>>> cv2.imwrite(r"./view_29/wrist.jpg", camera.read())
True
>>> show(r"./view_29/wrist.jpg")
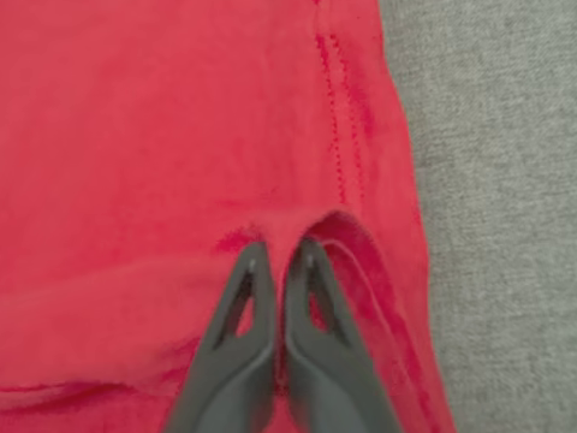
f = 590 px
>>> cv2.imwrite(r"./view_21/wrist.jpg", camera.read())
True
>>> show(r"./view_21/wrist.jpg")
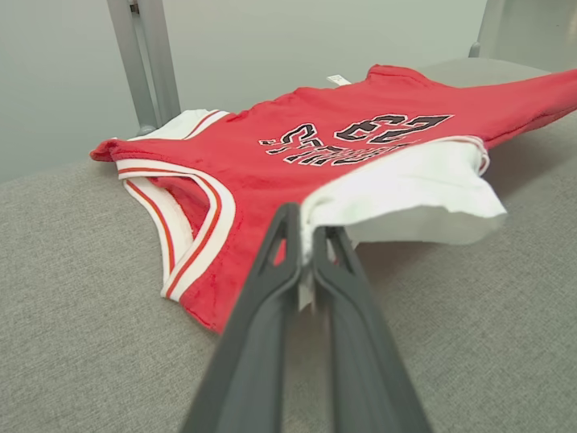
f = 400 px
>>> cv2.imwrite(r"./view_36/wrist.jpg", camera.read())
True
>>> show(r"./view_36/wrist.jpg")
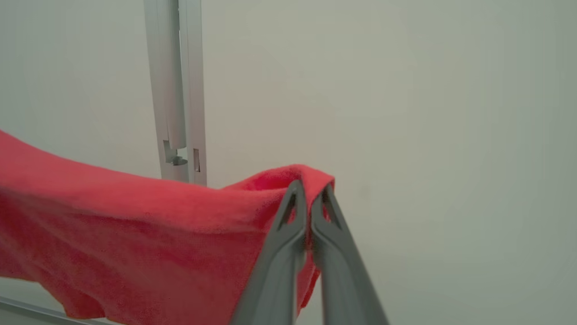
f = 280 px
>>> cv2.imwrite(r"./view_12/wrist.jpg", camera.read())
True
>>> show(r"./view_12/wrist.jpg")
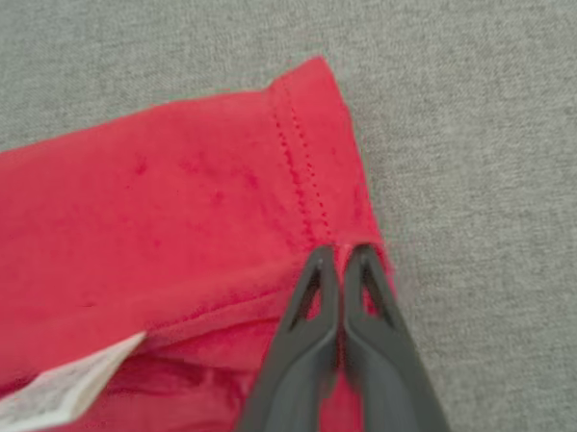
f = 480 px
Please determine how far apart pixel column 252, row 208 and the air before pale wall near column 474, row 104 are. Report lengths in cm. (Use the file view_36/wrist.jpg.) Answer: 34.0 centimetres
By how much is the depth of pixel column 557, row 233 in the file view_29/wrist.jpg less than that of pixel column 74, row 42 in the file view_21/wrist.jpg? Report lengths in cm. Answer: 46.2 centimetres
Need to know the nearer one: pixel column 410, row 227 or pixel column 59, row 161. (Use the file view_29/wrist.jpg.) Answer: pixel column 410, row 227
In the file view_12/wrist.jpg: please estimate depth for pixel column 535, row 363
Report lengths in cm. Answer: 11.1 centimetres
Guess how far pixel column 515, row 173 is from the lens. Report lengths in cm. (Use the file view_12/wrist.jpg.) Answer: 12.6 centimetres
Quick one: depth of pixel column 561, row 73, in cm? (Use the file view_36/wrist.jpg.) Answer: 31.3 centimetres
